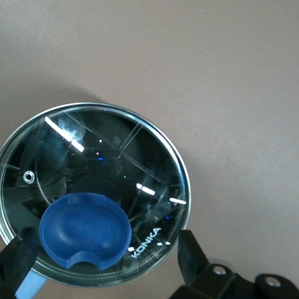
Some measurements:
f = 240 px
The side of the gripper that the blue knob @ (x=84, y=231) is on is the left.
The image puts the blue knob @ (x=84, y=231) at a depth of 6.3 inches.
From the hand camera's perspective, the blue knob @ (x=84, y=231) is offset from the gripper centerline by 0.4 inches up.
